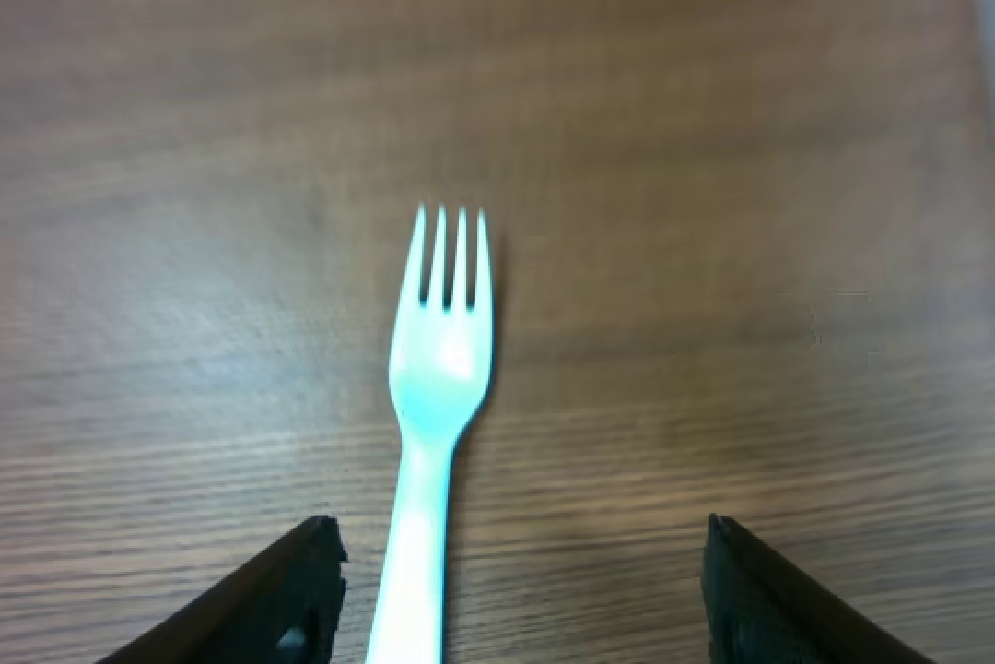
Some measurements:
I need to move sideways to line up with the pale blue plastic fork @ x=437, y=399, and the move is 0.9 in left.
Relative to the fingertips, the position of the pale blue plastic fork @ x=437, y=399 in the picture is higher.
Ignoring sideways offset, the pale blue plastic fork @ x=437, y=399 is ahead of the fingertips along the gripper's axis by 2.3 in.
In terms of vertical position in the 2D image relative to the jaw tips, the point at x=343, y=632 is further down.
